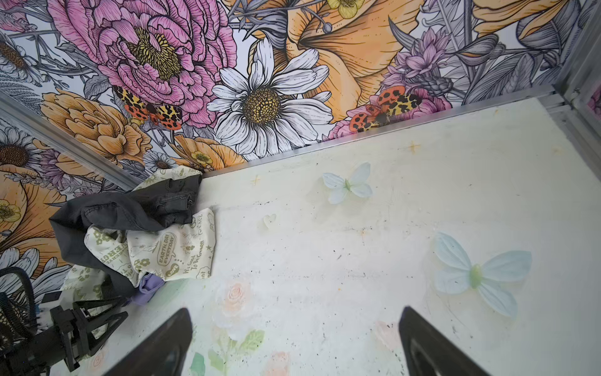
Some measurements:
1. What's the z-distance of point [67, 336] from the camera? Reply in plain English.
Point [67, 336] sits about 34.9 cm away.
2. quick q: point [129, 96] under 20 cm from the cam? (Y/N)
N
3. depth of point [312, 239]
Reply in plain English.
Maybe 41.2 cm.
4. Give the depth of point [57, 99] relative to the camera. Reply in plain English.
Maybe 54.1 cm.
5. distance camera point [508, 100]
Reply in plain English.
About 40.1 cm.
6. In the actual world, point [57, 99] is how far from point [475, 154]? Reply in plain English.
About 95.3 cm, straight-line.
7. Less than 19 cm from the camera: is that where point [271, 337] is? (Y/N)
N
8. Camera distance of point [475, 154]? Reply in plain English.
About 36.3 cm from the camera.
